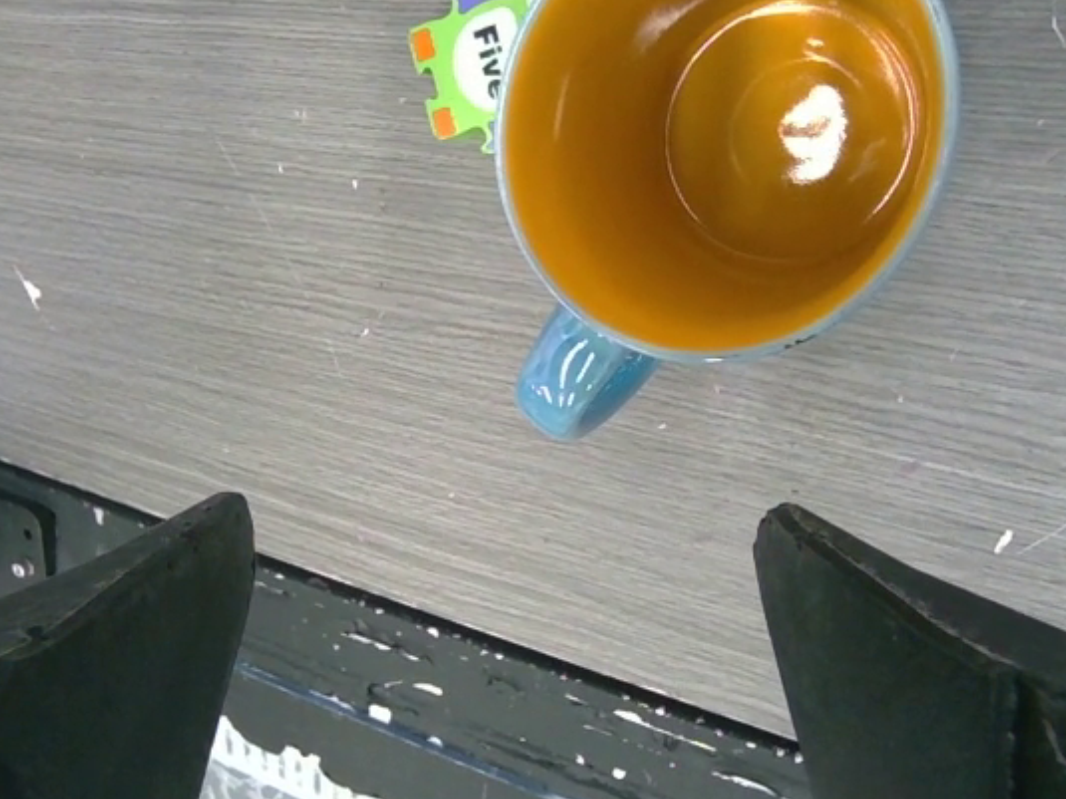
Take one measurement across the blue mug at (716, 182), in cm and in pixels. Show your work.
Actual size: about 8.1 cm
Opposite edges: (499, 182), (943, 182)
Size in pixels = 943 - 499 = 444 px
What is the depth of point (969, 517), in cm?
26.7
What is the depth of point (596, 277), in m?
0.182
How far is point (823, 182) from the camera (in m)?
0.249
